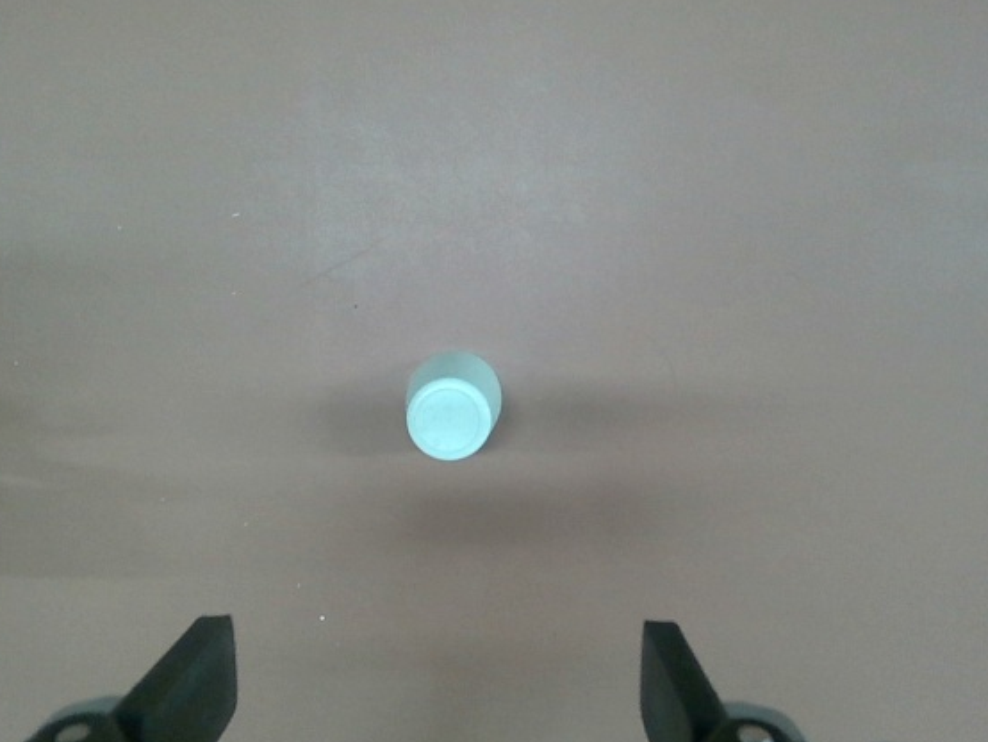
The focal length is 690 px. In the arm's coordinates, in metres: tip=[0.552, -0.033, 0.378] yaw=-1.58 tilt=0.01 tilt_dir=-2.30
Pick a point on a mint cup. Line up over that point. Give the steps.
Mint cup: at (452, 411)
Where the gripper would land: (469, 423)
Gap right in the picture: about -0.011 m
Gap up in the picture: about 0.009 m
Picture right, in the arm's axes = (cos(yaw), sin(yaw)) = (cos(-1.58), sin(-1.58)) = (-0.009, -1.000)
Picture up, in the arm's axes = (-sin(yaw), cos(yaw)) = (1.000, -0.009)
Move = gap right * picture right + gap up * picture up = -0.011 * (-0.009, -1.000) + 0.009 * (1.000, -0.009) = (0.009, 0.011) m
Target = tip + move = (0.552, -0.033) + (0.009, 0.011) = (0.561, -0.022) m
Distance to move = sqrt(0.009^2 + 0.011^2) = 0.014 m
Lined up before moving (within 0.02 m)? 0.014 < 0.02, so yes
